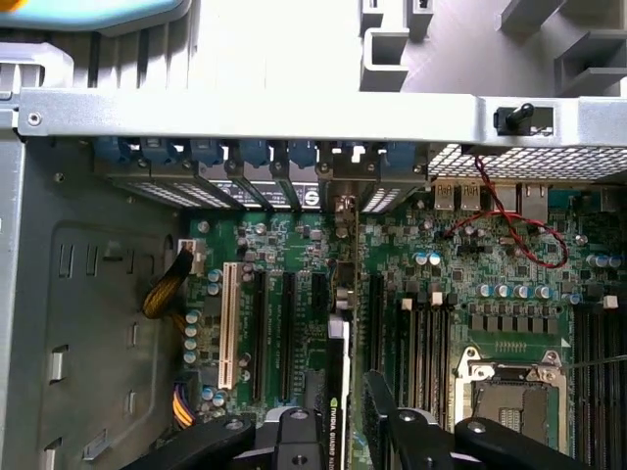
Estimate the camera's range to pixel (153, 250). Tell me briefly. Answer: Depth: 24.3 cm.
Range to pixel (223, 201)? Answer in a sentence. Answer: It's 24.8 cm away.
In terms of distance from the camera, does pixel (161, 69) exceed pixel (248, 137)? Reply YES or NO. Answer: YES
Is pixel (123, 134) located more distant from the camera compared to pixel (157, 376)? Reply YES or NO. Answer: NO
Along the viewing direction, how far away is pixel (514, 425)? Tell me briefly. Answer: Estimated at 26.5 cm.
